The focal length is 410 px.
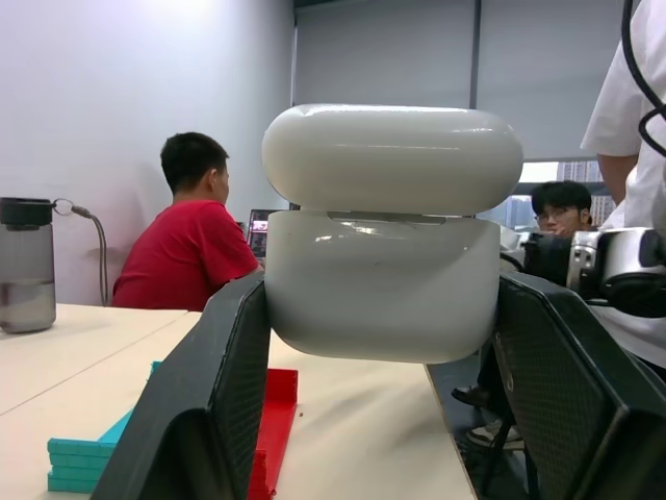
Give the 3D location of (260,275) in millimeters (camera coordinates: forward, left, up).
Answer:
(97, 17, -5)

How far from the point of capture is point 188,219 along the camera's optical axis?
1.075 metres

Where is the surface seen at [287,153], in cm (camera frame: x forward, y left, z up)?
(8.0, 0.9, 1.9)

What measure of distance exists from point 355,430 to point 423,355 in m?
0.292

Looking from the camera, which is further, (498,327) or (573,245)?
(573,245)

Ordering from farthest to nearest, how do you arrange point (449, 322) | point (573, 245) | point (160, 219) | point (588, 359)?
point (160, 219)
point (573, 245)
point (449, 322)
point (588, 359)

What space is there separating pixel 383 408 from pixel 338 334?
33.7 centimetres

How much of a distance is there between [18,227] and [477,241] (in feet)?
2.458

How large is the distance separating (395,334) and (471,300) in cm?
1.7

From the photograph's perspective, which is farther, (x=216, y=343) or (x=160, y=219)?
(x=160, y=219)

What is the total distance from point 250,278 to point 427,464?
0.917ft

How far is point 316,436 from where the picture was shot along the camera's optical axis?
33.5cm

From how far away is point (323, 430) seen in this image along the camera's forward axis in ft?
1.133

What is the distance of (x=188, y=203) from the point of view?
1.110 m

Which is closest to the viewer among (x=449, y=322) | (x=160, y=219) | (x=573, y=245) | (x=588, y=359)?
(x=588, y=359)

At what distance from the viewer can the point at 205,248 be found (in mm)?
1066

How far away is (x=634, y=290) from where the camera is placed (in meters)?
0.314

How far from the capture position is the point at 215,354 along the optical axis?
0.064 metres

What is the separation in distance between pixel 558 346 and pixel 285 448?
0.293 metres

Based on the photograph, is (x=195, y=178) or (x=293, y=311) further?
(x=195, y=178)

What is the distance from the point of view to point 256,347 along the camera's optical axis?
0.264 ft

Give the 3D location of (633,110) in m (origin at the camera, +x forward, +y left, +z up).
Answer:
(0.678, -0.504, 0.239)

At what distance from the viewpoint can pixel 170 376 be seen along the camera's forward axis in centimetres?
6.2
